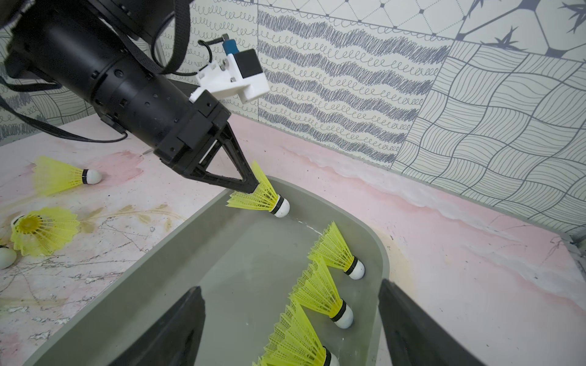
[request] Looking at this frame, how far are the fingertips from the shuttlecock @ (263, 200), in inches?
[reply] 6.9 inches
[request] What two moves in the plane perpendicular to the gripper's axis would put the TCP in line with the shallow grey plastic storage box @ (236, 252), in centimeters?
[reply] Left by 8.4 centimeters and down by 14.8 centimeters
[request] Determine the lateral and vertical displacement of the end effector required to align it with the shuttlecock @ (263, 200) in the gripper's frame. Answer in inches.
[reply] Left by 1.4 inches and down by 2.1 inches
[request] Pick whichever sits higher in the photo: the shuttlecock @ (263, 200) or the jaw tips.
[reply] The shuttlecock @ (263, 200)
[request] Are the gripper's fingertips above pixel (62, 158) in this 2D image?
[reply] No
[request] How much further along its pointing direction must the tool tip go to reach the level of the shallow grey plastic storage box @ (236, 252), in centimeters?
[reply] 17.2 centimeters
